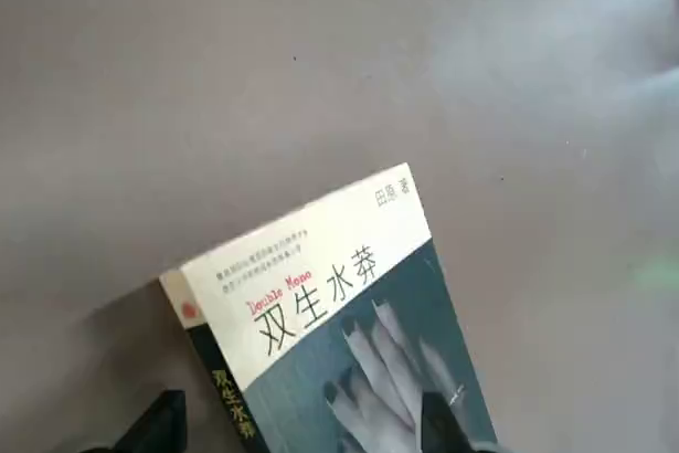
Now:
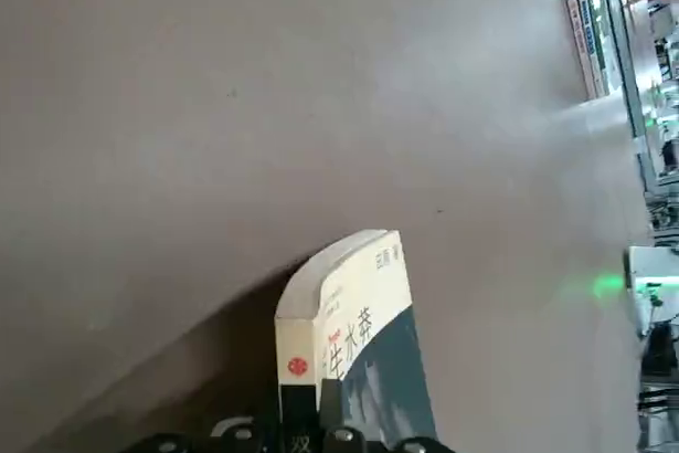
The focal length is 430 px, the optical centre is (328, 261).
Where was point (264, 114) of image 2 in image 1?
[321, 78]
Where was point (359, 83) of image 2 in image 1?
[419, 47]
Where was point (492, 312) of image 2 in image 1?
[557, 286]
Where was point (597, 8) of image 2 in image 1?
out of view
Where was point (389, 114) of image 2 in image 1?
[450, 78]
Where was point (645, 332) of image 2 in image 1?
out of view
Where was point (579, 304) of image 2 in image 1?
[664, 287]
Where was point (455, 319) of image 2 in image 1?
[514, 290]
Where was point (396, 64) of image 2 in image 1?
[460, 27]
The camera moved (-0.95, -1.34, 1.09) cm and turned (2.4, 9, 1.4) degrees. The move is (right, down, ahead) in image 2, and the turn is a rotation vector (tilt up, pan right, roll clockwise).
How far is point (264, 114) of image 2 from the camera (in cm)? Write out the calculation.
Match in image 1: (321, 78)
Lens distortion: small
Corrected for the turn = (321, 78) rotated by (-2.4, -9, -1.4) degrees = (249, 97)
Shift in y = 97 − 114 = -17 px
Pixels from centre = 97 − 261 = -164 px
Depth = (focal length × move down − pixels from centre × move ahead) ÷ shift = (430 × (-1.34) − (-164) × 1.09) ÷ (-17) = (-576.2 − (-178.76)) ÷ (-17) = -397.44 ÷ (-17) = 23.4 cm
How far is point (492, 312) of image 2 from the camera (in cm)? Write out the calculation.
Match in image 1: (557, 286)
Lens distortion: small
Corrected for the turn = (557, 286) rotated by (-2.4, -9, -1.4) degrees = (478, 297)
Shift in y = 297 − 312 = -15 px
Pixels from centre = 297 − 261 = 36 px
Depth = (focal length × move down − pixels from centre × move ahead) ÷ shift = (430 × (-1.34) − 36 × 1.09) ÷ (-15) = (-576.2 − 39.24) ÷ (-15) = -615.44 ÷ (-15) = 41.0 cm
